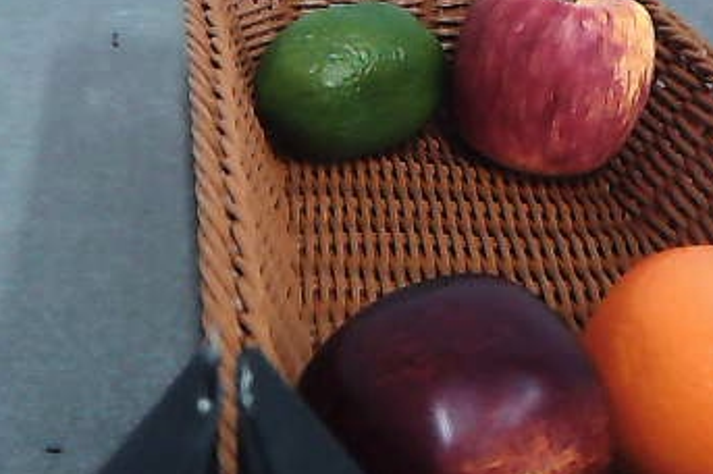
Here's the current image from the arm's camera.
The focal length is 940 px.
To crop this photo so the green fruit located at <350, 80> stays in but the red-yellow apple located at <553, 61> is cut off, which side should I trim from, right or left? right
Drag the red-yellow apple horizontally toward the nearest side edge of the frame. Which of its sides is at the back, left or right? left
